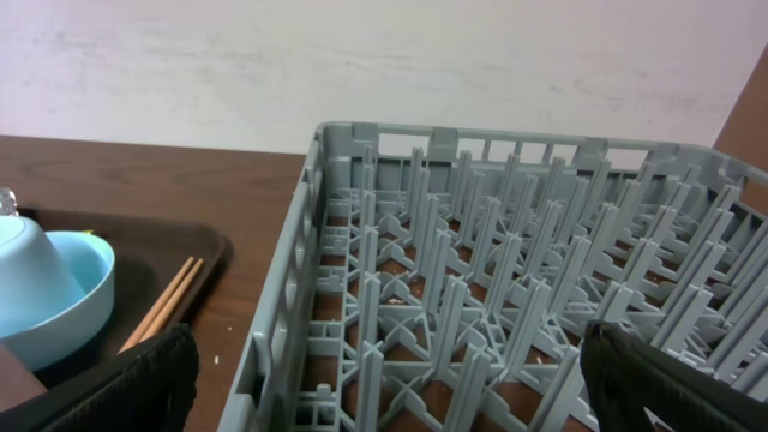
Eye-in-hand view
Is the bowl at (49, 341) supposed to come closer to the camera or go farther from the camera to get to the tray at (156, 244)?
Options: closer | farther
farther
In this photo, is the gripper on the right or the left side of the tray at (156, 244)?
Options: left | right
right
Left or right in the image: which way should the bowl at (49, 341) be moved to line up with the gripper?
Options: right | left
right
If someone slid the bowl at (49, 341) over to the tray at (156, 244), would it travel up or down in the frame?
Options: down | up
up
